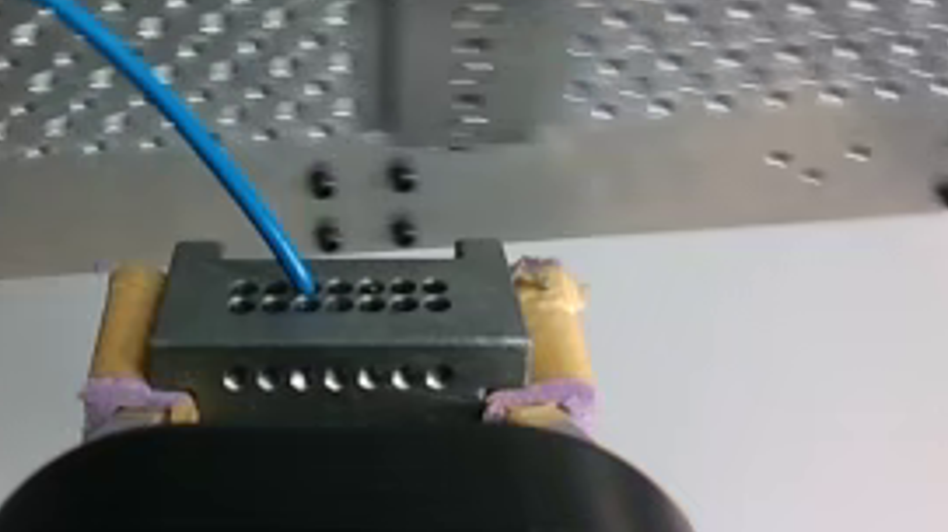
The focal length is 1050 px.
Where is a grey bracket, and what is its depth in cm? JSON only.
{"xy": [390, 348], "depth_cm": 10.8}
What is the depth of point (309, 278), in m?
0.118
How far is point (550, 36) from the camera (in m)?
0.198
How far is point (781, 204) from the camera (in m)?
0.402
